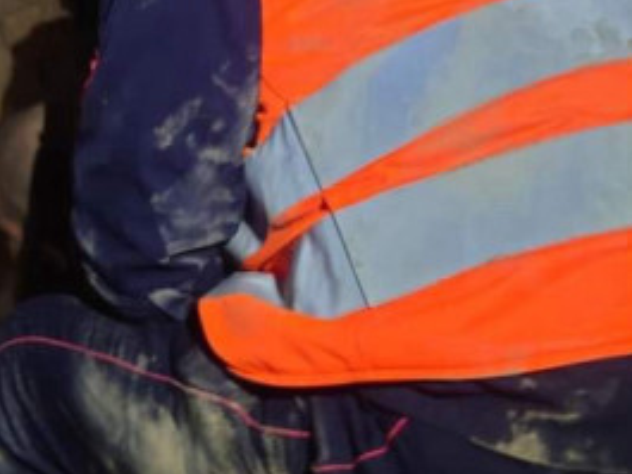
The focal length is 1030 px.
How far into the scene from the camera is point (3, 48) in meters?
2.98

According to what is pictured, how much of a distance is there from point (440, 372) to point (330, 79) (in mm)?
377

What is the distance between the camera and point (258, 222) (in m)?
1.51

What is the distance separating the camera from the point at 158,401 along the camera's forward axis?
1448mm

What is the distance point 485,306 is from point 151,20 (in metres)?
0.55

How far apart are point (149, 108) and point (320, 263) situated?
0.30 meters

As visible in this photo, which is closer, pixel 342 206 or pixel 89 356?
pixel 342 206

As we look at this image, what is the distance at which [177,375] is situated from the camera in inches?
56.8

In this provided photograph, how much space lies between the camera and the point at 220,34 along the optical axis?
1.30 metres

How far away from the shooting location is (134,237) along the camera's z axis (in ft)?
4.69

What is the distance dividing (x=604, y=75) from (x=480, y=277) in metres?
0.30

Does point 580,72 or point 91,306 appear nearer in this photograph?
point 580,72

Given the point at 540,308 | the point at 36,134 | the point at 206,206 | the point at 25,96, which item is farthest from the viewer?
the point at 25,96

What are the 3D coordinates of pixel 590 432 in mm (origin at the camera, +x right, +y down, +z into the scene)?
(301, 217, 1218)

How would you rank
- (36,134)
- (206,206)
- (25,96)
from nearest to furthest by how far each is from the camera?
(206,206) < (36,134) < (25,96)

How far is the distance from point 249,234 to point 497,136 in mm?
445

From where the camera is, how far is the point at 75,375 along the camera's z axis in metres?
1.51

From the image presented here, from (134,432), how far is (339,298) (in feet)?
1.27

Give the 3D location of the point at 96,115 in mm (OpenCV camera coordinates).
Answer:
(-300, -167, 1386)

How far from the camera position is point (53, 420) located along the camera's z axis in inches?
60.9

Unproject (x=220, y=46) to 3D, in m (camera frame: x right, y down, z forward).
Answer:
(-0.12, -0.24, 1.30)

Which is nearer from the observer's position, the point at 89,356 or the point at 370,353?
the point at 370,353

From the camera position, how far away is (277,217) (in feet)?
4.59
